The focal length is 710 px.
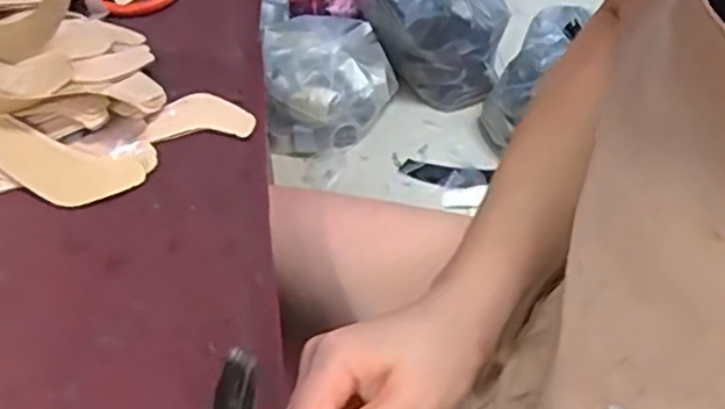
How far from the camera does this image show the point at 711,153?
0.639 ft

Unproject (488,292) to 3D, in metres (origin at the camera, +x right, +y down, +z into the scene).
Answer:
(0.060, 0.042, 0.335)

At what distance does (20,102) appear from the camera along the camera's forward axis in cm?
49.3

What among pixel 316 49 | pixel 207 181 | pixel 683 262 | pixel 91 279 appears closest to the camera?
pixel 683 262

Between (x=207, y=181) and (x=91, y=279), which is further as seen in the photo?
(x=207, y=181)

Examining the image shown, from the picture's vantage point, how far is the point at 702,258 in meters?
0.201

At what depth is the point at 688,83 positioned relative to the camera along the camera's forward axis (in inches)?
8.17

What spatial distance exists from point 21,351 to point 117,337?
5.3 cm

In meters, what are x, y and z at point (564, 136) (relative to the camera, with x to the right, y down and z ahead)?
(0.103, -0.035, 0.360)

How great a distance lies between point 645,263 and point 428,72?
1290mm

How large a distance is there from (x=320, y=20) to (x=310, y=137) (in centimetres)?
28.1

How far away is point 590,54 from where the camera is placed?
373mm

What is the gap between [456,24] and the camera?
139.6cm

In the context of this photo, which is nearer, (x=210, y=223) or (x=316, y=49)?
(x=210, y=223)

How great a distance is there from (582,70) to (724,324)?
0.669 ft

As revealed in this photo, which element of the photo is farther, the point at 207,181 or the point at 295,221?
the point at 295,221

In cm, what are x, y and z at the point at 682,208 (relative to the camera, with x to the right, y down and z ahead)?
(9.4, 0.1, 20.6)

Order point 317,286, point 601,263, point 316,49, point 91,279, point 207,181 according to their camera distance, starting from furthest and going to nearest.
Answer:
point 316,49 → point 317,286 → point 207,181 → point 91,279 → point 601,263

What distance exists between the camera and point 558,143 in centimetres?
35.9

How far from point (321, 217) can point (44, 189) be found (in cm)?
21.2

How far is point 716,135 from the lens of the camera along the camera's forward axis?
19.4 centimetres

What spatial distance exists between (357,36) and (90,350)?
113.8cm

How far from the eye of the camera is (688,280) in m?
0.208
